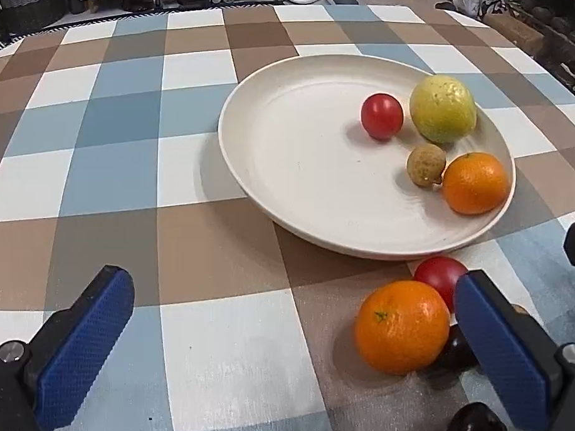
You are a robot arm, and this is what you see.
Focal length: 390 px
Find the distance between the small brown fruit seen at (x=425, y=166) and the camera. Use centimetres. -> About 23.1 cm.
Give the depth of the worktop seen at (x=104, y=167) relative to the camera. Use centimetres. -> It's about 24.5 cm away.
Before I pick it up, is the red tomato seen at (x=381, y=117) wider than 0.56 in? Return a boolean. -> true
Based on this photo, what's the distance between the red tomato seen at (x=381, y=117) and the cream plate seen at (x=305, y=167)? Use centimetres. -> It's about 6.4 cm.
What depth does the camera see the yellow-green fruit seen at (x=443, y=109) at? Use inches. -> It's about 9.9 in away.
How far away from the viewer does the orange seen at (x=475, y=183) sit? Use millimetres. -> Roughly 206 mm.
